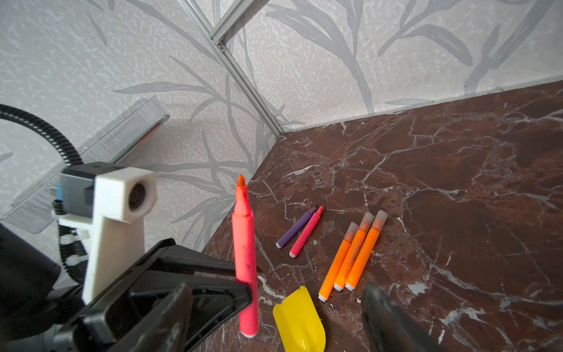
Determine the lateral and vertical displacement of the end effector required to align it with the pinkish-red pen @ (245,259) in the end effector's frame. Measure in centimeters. 1.9 centimeters left, 2.4 centimeters down
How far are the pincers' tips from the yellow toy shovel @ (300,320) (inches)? 10.6 inches
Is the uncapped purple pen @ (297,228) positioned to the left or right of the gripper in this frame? right
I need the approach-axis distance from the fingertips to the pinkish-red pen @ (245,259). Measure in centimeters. 4.0 centimeters
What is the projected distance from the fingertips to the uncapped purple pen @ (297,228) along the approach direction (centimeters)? 28.0 centimeters
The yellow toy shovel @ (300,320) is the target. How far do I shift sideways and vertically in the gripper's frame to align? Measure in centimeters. 4.3 centimeters right, 23.8 centimeters down
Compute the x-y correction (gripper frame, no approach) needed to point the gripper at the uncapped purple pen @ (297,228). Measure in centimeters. 5.5 centimeters right, 20.2 centimeters down
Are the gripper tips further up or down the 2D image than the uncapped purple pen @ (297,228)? down
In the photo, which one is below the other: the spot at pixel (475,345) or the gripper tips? the spot at pixel (475,345)
